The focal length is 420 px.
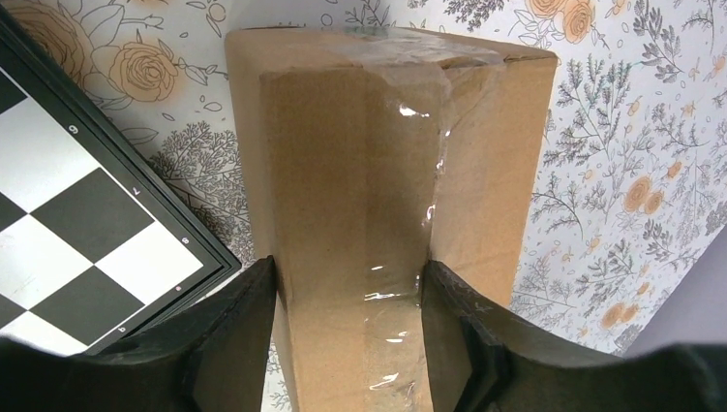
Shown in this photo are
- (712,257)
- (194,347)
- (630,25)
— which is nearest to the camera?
(194,347)

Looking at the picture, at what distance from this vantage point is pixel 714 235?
0.56 meters

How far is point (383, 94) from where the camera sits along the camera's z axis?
0.356ft

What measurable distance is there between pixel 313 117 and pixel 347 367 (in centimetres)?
9.9

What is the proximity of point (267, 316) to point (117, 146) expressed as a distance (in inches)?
4.52

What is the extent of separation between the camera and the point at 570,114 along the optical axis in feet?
1.10

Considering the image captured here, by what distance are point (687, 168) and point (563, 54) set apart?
0.27 meters

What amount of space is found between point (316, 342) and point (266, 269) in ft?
0.12

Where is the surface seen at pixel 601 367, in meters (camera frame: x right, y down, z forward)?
(0.025, 0.017, 0.042)

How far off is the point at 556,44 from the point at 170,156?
0.876 ft

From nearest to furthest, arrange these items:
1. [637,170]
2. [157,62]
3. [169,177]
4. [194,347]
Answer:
1. [194,347]
2. [157,62]
3. [169,177]
4. [637,170]

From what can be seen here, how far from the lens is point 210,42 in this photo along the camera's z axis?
20.0 centimetres

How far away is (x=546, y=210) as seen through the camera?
1.225 ft

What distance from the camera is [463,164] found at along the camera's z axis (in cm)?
13.1

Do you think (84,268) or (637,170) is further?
(637,170)

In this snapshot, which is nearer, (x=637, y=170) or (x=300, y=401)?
(x=300, y=401)

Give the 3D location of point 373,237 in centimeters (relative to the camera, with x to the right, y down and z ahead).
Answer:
(0.3, 1.0, 13.0)

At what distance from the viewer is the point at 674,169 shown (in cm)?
44.4

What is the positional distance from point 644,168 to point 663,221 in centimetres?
11.1

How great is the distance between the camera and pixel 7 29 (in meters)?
0.15

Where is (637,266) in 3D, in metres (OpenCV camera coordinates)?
(0.331, 0.073, 0.500)

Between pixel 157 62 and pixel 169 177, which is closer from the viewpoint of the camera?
pixel 157 62

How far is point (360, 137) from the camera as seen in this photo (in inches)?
4.41
